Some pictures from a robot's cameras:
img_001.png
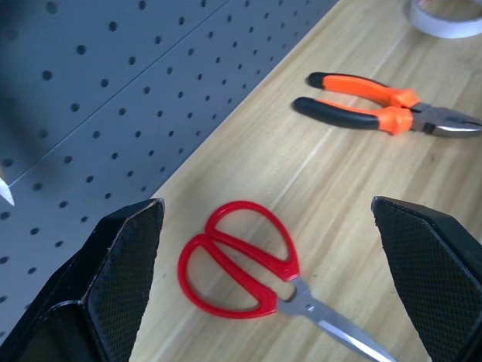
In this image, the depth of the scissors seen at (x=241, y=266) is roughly 24 centimeters.
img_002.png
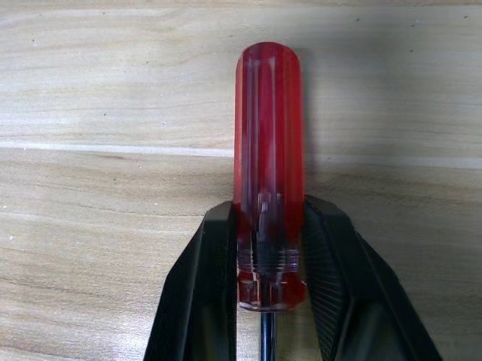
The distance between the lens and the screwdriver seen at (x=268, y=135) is 9 centimeters.
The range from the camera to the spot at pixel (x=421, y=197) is 11 centimeters.
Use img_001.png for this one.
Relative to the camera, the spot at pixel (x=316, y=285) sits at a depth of 22 centimeters.
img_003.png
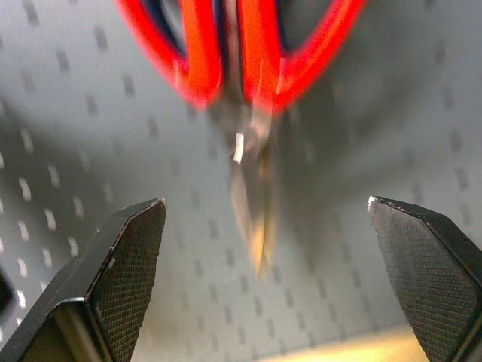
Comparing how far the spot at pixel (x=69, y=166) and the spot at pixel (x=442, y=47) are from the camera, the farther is the spot at pixel (x=69, y=166).
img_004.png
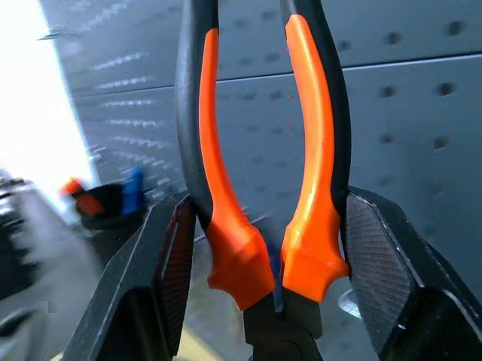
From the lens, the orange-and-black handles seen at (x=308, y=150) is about 9 centimeters away.
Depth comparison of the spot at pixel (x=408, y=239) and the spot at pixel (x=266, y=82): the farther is the spot at pixel (x=266, y=82).
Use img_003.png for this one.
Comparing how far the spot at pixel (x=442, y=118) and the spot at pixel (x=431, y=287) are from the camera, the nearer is the spot at pixel (x=431, y=287).
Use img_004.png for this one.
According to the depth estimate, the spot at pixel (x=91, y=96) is 52 centimeters from the camera.
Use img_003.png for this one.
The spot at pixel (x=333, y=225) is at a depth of 17 centimeters.
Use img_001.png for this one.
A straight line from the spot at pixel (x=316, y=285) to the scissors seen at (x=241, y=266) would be 6 centimeters long.
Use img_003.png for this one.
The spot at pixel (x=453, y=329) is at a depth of 6 centimeters.
